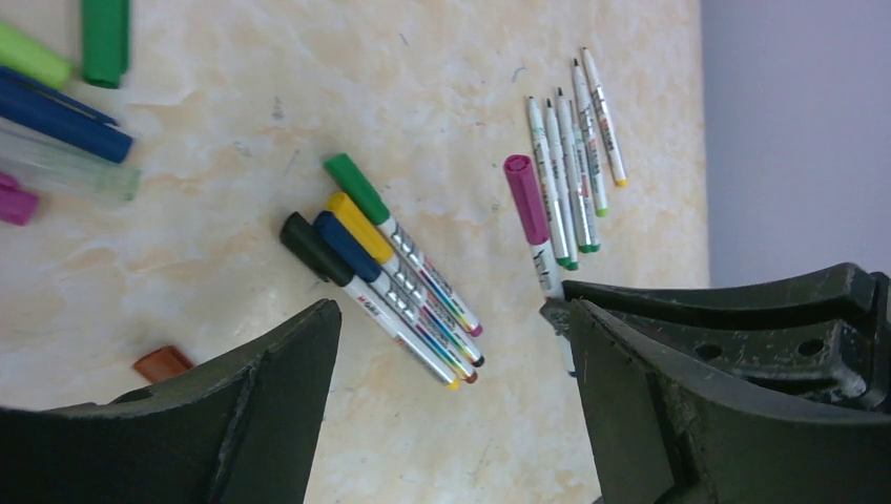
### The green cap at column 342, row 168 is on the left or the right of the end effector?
left

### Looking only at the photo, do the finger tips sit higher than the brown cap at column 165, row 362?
Yes

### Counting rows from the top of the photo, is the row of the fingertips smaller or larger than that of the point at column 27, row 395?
Smaller

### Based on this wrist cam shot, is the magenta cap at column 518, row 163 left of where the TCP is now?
No

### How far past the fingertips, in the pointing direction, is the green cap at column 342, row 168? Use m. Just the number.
0.088

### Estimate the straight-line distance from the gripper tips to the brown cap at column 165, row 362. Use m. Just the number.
0.109

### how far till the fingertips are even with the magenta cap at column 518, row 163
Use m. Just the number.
0.070

